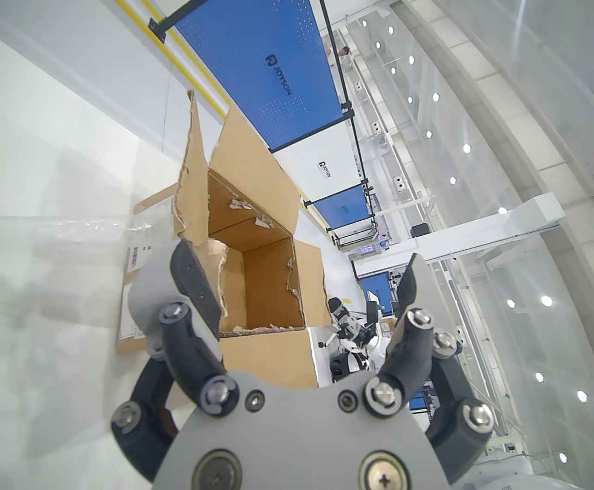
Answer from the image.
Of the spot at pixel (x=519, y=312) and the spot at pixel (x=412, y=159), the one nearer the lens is the spot at pixel (x=519, y=312).
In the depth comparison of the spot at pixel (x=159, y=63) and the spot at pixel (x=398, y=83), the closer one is the spot at pixel (x=159, y=63).
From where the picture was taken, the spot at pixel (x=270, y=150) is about 8.8ft away.
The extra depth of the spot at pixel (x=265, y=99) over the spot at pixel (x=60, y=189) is 6.0ft.
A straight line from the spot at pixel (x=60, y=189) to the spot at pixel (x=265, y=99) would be 7.4ft long.
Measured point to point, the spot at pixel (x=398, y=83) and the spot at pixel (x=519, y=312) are 28.3ft apart.
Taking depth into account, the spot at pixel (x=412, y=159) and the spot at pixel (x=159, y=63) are 26.8ft apart.
